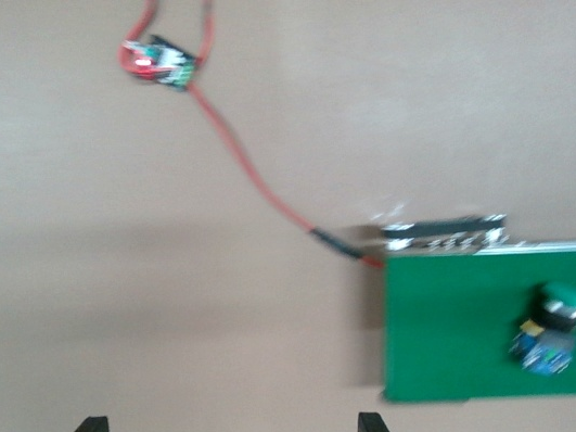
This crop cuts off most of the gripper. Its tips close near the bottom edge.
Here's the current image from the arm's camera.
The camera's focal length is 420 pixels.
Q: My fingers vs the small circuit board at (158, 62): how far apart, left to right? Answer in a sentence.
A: In the left-right direction, the small circuit board at (158, 62) is displaced from the claw by 89 mm to the left.
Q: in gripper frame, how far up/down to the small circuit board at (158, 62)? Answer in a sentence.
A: The TCP, moving up or down in the end effector's frame to center on the small circuit board at (158, 62), needs to go 234 mm up.
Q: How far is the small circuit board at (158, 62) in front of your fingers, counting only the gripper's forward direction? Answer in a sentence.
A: Along where the gripper points, the separation between its tips and the small circuit board at (158, 62) is 254 mm.
